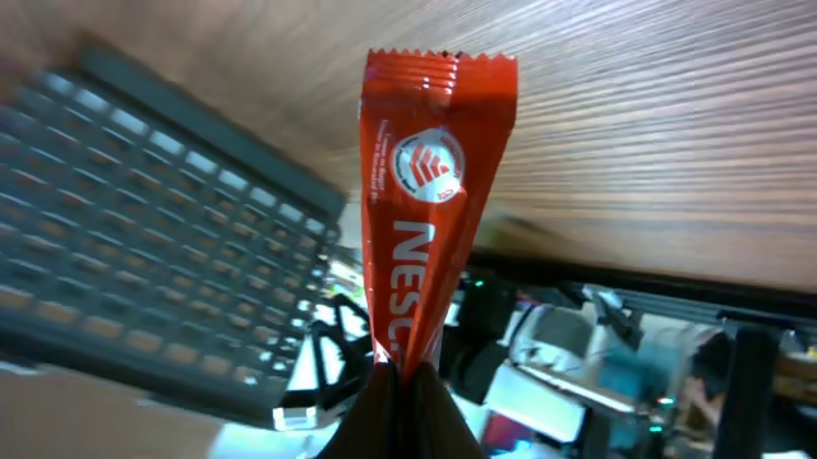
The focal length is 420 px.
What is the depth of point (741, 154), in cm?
18.3
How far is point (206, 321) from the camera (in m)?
0.42
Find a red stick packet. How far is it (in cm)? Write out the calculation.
Location: (438, 101)
Endpoints: (422, 359), (442, 53)
Span in the image = √((442 - 422)² + (359 - 53)²) = 307 px
Actual span ≈ 6.4 cm
Distance from the camera = focal length × actual span / span in the image = 420 × 6.4 / 307 = 8.8 cm
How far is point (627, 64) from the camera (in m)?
0.17
